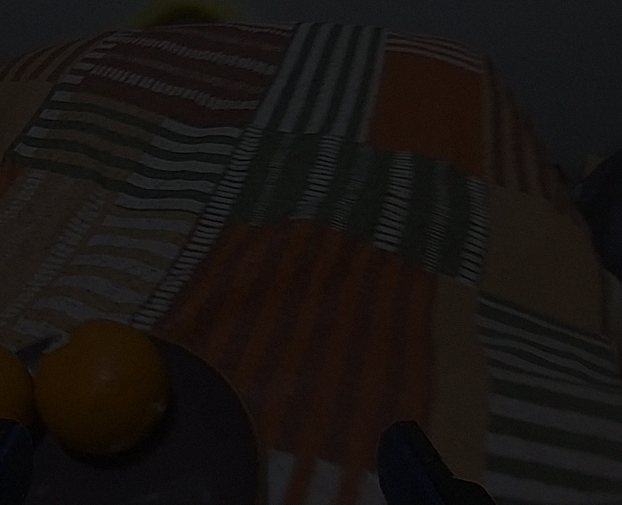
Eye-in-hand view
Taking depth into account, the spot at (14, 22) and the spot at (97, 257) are 1219 mm apart.
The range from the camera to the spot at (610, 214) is 1171 mm.
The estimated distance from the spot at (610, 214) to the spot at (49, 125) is 1219 mm.
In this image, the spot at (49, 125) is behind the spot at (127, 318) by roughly 124 mm.
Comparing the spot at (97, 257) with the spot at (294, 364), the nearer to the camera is the spot at (294, 364).
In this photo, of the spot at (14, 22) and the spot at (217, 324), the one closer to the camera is the spot at (217, 324).
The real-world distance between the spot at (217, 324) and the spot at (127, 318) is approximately 57 mm.
